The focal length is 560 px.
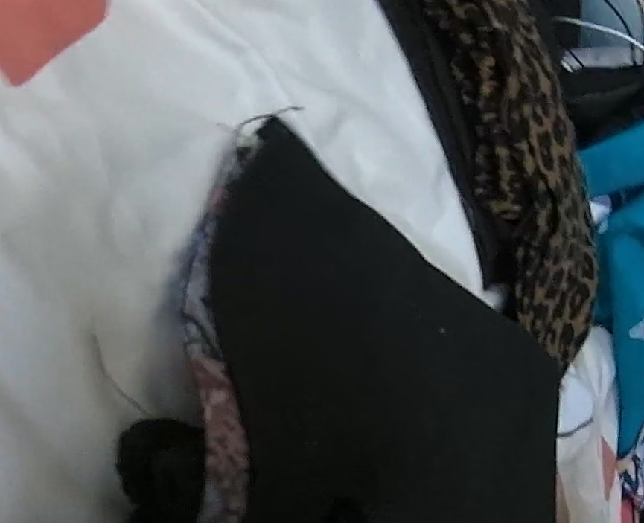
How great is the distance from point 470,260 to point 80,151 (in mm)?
218

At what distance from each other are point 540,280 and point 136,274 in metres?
0.242

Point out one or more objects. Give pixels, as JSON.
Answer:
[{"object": "black garment", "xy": [368, 335]}]

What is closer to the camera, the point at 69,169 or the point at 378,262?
the point at 69,169

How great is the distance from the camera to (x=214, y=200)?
18.1 cm

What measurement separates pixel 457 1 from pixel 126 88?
208mm

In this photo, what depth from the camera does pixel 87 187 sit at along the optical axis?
156 millimetres

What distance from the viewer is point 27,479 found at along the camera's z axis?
0.400 feet

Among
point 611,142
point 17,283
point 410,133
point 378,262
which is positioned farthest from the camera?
point 611,142

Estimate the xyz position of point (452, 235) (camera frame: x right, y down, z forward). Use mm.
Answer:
(71, -16, 296)

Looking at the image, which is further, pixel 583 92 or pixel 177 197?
pixel 583 92

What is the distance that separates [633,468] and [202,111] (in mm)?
573

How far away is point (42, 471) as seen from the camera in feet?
0.411

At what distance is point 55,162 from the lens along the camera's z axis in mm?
150

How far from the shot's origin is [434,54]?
0.299 m

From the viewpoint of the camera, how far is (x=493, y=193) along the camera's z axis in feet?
0.995

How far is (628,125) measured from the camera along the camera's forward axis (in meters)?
0.447

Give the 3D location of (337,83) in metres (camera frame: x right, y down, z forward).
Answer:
(0.009, -0.086, 0.255)
